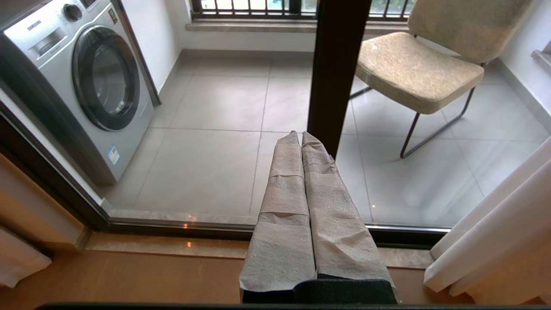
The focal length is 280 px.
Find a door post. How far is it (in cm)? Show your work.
Position in the image: (335, 65)
Endpoints: (312, 71), (353, 79)
Span in the image = √((353 − 312)² + (79 − 71)²) = 42 px
Actual span ≈ 9.3 cm
Distance = focal length × actual span ÷ span in the image = 280 × 9.3 ÷ 42 = 62.0 cm
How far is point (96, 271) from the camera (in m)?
1.158
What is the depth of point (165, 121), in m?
1.675
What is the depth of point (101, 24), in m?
1.169
